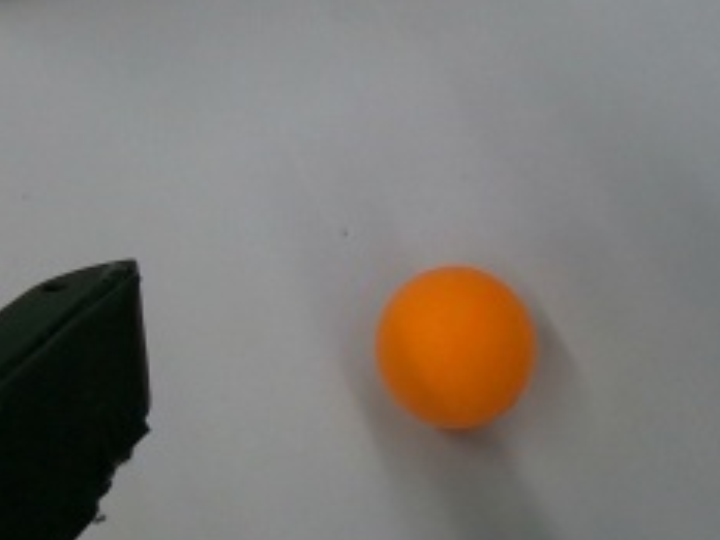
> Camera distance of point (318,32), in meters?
It's 0.236 meters away.
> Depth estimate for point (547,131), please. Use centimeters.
21.4 centimeters or so.
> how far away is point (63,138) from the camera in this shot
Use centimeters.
Estimated at 22.9 centimeters.
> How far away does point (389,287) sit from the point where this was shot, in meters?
About 0.200 meters from the camera.
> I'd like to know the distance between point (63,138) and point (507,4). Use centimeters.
Estimated: 16.0 centimeters.
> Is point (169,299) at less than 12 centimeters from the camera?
nope
